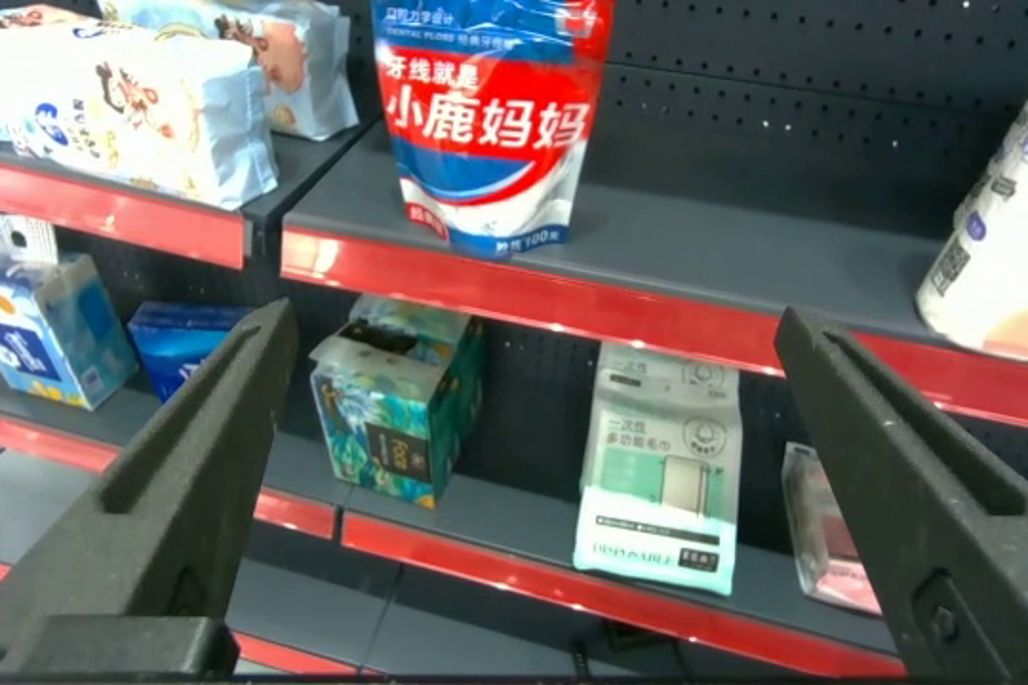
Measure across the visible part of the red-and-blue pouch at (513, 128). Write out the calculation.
Physical size: about 13.2 cm
Edge pixels: (389, 128), (591, 128)
Size in the image = 591 - 389 = 202 px
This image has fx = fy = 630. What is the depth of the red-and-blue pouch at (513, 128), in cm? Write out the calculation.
Distance from the camera = focal length * physical size / size in the image = 630 * 13.2 / 202 = 41.2 cm
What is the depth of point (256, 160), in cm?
46.8
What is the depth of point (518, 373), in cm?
88.6
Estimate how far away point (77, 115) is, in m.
0.45
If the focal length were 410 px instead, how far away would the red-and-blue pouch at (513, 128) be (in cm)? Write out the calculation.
Distance from the camera = focal length * physical size / size in the image = 410 * 13.2 / 202 = 26.8 cm
